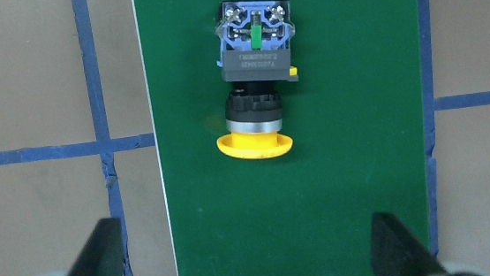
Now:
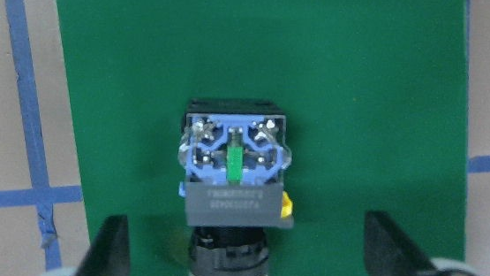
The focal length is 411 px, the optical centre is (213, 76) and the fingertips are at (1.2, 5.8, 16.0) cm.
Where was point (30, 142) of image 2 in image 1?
[94, 105]
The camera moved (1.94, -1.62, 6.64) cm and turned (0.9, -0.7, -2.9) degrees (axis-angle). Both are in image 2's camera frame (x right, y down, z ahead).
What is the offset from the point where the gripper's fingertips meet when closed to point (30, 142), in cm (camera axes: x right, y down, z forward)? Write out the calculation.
In image 1: (94, 105)
Lens distortion: small
Without the rotation = (94, 105) rotated by (-0.9, 0.7, 2.9) degrees = (98, 105)
Shift in x = 98 − 30 = 68 px
Pixels from centre = 98 − 213 = -115 px
Depth = (focal length × move right − pixels from centre × move ahead) / shift = (411 × 1.94 − (-115) × 6.64) / 68 = (797.34 − (-763.6)) / 68 = 1560.94 / 68 = 23.0 cm
Right of the camera = (x − centre x) × depth / focal length = (30 − 213) × 23.0 / 411 = -10.2 cm
Down from the camera = (y − centre y) × depth / focal length = (142 − 76) × 23.0 / 411 = 3.7 cm
From the fingertips = (right, down, depth) − fingertips = (-10.2, 3.7, 23.0) − (1.2, 5.8, 16.0) = (-11.4, -2.1, 7.0) cm
Between the fingers? no
